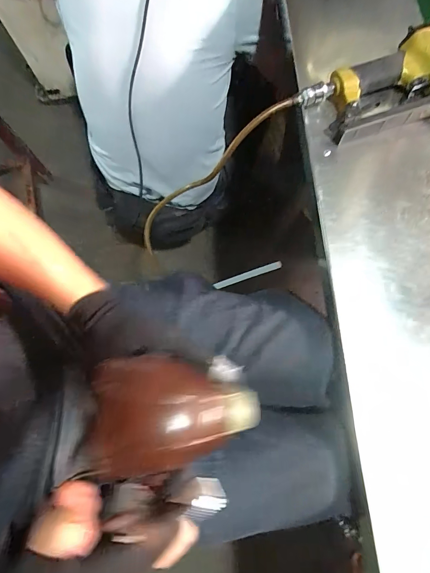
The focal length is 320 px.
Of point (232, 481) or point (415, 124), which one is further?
point (415, 124)

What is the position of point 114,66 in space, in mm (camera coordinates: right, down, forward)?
(-200, -446, 676)

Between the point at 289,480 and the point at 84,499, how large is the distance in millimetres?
224

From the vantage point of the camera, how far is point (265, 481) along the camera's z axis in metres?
0.343

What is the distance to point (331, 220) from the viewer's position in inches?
16.53

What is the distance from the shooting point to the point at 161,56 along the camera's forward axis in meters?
0.658

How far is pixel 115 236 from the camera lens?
4.133 feet

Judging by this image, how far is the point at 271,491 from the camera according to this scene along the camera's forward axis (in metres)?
0.340

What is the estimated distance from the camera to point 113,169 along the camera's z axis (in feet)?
2.700

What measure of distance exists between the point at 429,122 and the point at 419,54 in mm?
93

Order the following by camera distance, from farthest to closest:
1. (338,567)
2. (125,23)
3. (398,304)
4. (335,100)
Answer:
(338,567) > (125,23) > (335,100) > (398,304)

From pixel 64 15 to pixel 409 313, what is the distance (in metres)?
0.841

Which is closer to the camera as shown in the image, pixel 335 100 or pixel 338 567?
pixel 335 100

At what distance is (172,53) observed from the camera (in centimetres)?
65.4

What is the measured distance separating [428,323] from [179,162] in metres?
0.630

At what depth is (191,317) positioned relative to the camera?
40.9 centimetres

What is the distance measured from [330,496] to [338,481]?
18 mm

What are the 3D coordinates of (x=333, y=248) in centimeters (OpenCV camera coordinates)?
(15.4, -4.9, 40.9)

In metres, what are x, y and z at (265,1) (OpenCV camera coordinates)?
(0.101, -0.556, 0.629)

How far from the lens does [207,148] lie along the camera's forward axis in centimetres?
75.9

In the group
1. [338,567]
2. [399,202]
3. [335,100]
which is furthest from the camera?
[338,567]

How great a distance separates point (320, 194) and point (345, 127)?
9.8 centimetres

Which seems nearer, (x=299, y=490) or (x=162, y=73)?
(x=299, y=490)
